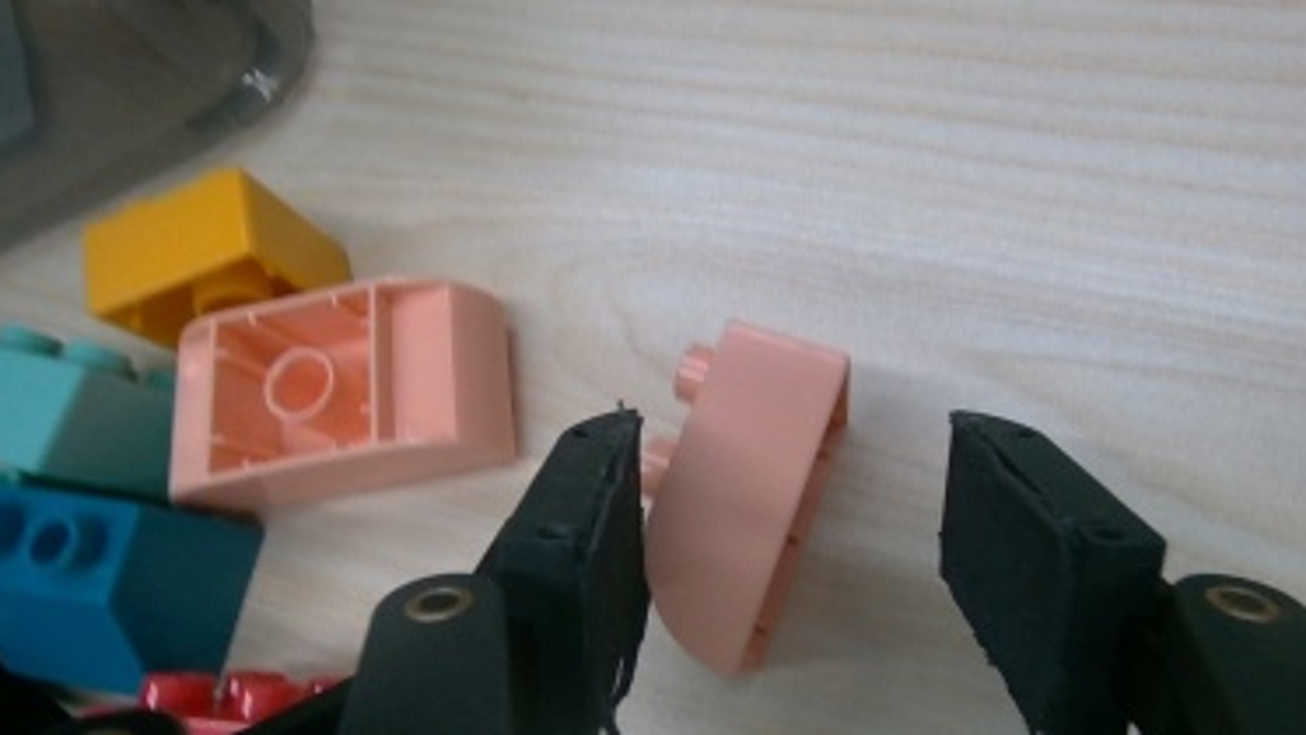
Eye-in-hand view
which of the pink block seen at x=751, y=488 and the yellow block seen at x=208, y=246 does the camera see from farther away
Answer:
Between the pink block seen at x=751, y=488 and the yellow block seen at x=208, y=246, the more distant from the lens is the yellow block.
Could you tell me the width of the yellow block seen at x=208, y=246?
Answer:
The true width of the yellow block seen at x=208, y=246 is 2.2 centimetres.
